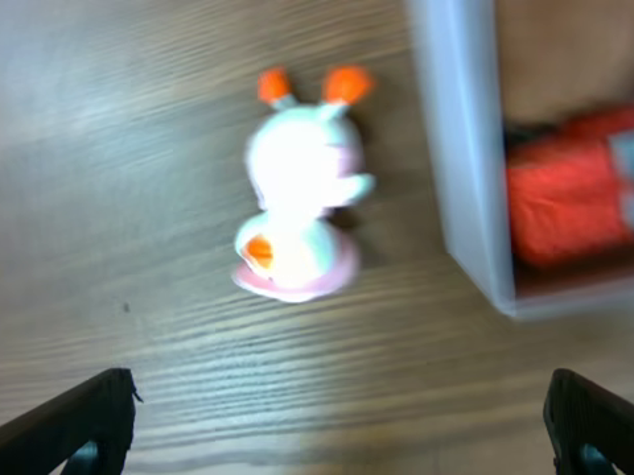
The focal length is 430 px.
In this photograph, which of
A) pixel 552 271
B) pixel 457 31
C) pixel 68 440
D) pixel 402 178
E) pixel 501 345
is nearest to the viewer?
pixel 68 440

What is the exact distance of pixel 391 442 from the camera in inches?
11.80

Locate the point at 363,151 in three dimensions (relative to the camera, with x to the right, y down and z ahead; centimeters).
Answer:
(2.7, -5.0, 24.6)

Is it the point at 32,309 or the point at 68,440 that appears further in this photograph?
the point at 32,309

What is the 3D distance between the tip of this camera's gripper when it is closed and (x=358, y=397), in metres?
0.21

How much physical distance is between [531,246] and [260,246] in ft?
0.42

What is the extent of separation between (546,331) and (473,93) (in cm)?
18.7

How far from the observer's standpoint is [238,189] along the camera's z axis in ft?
0.84

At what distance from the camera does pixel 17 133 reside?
0.26 metres

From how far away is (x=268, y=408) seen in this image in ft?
0.97

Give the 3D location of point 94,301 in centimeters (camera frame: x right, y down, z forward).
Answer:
(-14.2, 4.1, 28.2)

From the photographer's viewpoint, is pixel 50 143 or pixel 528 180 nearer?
pixel 528 180

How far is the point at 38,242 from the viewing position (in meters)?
0.27

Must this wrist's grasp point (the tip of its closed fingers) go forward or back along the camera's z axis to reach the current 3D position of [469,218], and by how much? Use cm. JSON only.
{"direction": "forward", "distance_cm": 10.4}

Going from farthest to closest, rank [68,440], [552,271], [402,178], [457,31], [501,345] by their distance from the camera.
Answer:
[501,345] → [402,178] → [552,271] → [457,31] → [68,440]

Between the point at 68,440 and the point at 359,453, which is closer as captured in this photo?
the point at 68,440

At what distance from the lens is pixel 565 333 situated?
0.885ft

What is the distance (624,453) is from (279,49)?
22.8cm

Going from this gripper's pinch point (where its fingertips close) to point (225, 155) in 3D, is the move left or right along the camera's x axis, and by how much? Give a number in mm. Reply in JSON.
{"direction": "left", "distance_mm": 58}

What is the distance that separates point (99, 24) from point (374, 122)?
0.517 feet

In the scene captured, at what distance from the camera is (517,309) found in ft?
0.57

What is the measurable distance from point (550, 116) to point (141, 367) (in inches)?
11.11

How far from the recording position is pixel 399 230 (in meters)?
0.26

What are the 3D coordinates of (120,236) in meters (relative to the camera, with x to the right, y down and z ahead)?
(-0.119, 0.000, 0.269)

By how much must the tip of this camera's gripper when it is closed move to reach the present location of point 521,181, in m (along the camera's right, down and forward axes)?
(0.084, -0.058, 0.086)

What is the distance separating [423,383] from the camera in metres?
0.28

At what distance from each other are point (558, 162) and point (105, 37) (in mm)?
239
